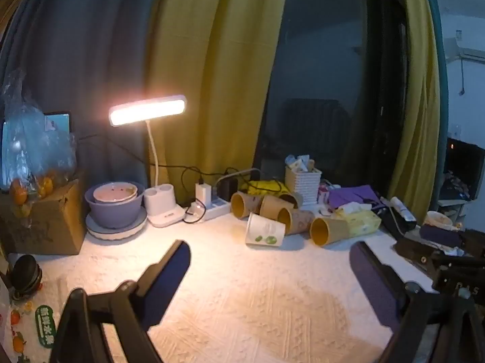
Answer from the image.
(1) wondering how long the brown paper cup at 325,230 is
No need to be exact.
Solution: around 4 inches
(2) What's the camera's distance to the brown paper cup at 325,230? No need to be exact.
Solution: around 19 inches
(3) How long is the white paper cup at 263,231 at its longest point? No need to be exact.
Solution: around 3 inches
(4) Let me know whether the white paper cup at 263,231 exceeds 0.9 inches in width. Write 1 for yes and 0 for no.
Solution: 1
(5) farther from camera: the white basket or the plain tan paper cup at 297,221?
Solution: the white basket
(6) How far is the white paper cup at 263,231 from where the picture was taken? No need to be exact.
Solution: around 17 inches
